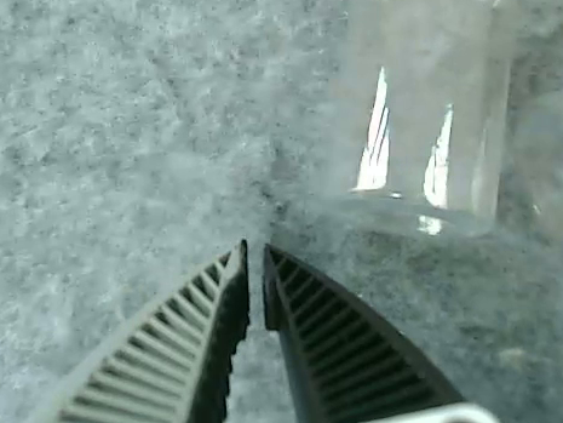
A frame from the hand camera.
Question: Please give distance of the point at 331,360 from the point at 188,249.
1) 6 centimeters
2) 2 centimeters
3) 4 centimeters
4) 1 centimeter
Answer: 1)

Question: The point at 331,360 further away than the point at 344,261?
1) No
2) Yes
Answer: 1)

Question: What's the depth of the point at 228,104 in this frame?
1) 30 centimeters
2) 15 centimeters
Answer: 2)

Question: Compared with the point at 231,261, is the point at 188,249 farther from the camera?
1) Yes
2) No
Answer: 1)

